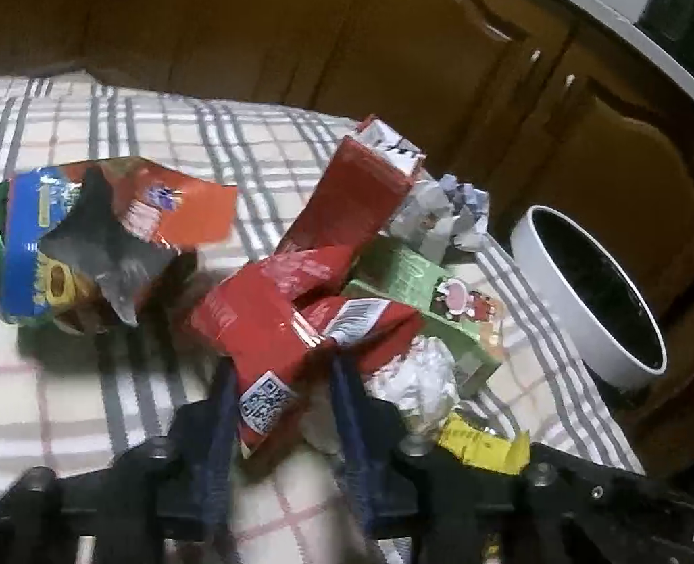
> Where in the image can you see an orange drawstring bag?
no orange drawstring bag in view
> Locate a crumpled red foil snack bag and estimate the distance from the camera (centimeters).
[281, 334], 11.8 cm
